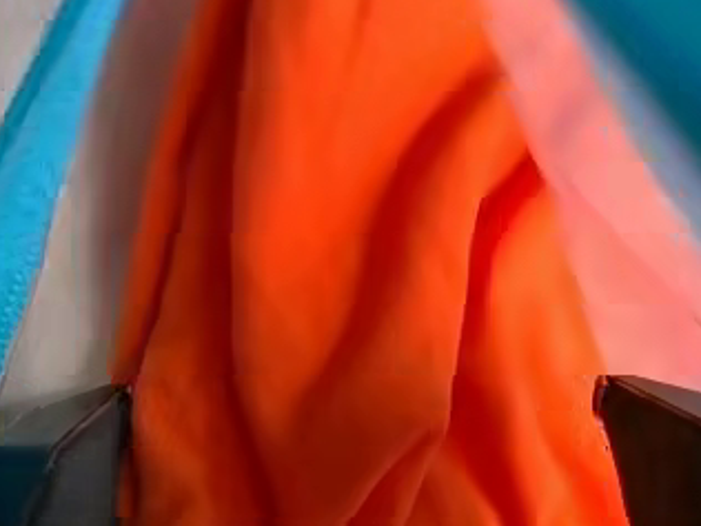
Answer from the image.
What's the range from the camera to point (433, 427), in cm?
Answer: 10.4
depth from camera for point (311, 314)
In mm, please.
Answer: 105
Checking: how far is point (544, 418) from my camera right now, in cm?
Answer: 11.8
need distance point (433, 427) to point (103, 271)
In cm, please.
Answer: 4.4
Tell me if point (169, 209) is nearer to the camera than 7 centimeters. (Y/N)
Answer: N
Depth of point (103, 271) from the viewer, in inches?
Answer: 4.2
